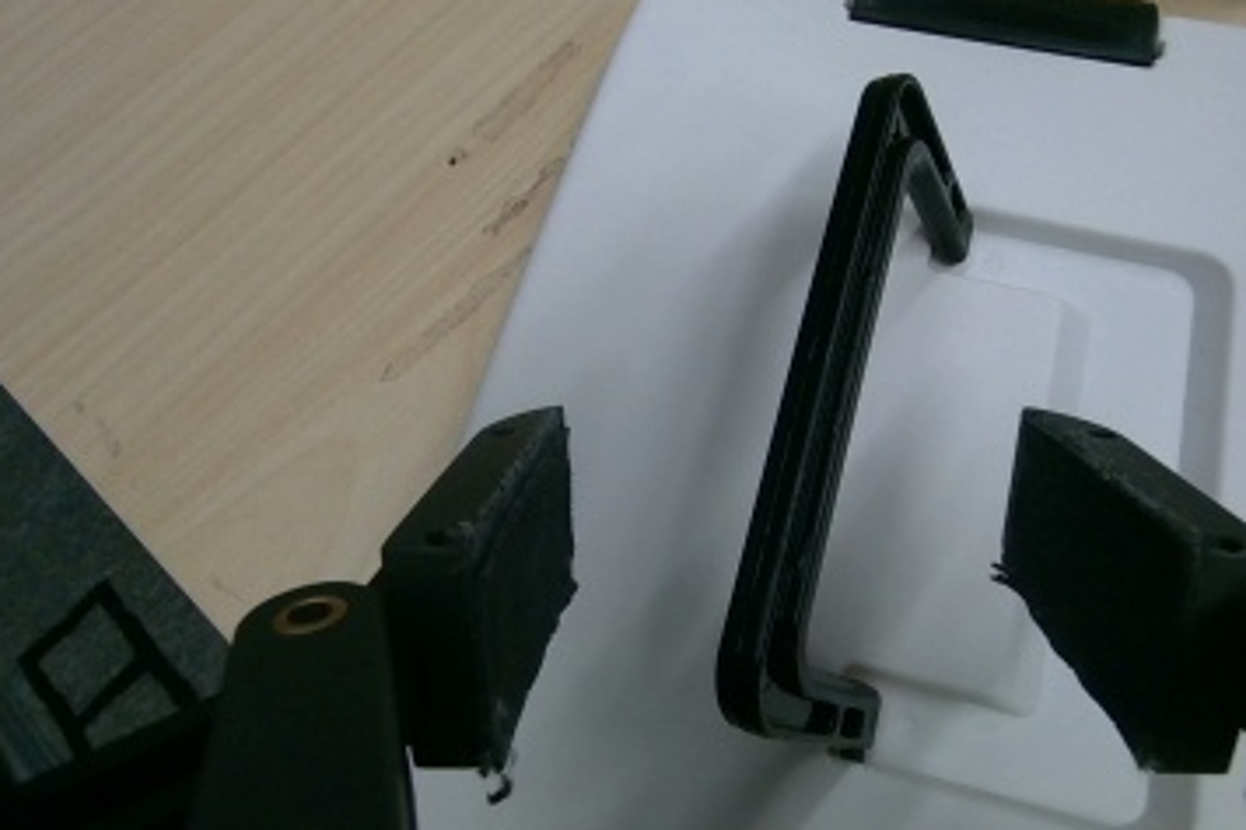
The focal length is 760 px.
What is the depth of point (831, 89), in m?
0.17
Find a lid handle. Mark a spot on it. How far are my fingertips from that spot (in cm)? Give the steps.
Where the fingertips would meet: pixel (789, 460), depth ≈ 11.4 cm
Lid handle: pixel (841, 393), depth ≈ 10.8 cm
Ahead = object depth - fingertip depth = 10.8 - 11.4 = -0.6 cm
Right of the fingertips ≈ 0.7 cm
Down from the fingertips ≈ -1.0 cm
Distance = √(ahead² + right² + down²) = √((-0.6)² + 0.7² + (-1.0)²) = 1.4 cm
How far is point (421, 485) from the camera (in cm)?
17.8
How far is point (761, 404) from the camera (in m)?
0.15
